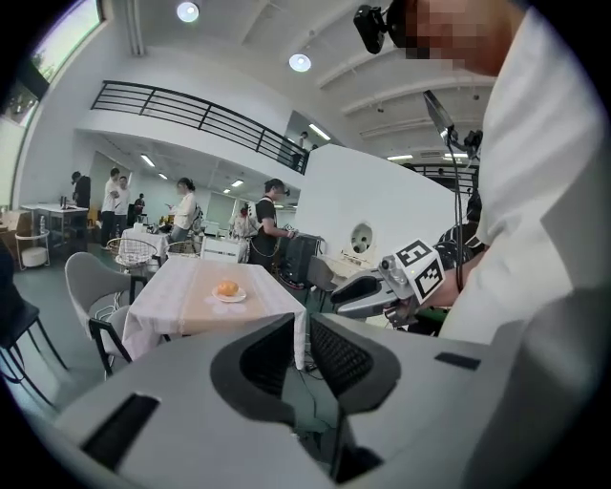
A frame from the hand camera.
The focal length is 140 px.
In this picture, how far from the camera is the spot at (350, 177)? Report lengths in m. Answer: 3.00
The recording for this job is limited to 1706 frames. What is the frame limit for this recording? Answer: 1706 frames
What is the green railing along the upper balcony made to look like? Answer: The railing along the upper balcony is black, not green, and it has horizontal bars.
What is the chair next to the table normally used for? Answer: It is normally used for sitting on.
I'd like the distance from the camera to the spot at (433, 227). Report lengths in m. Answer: 1.79
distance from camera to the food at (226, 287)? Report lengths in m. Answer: 0.56
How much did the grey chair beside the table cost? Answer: The photo can't show its price.
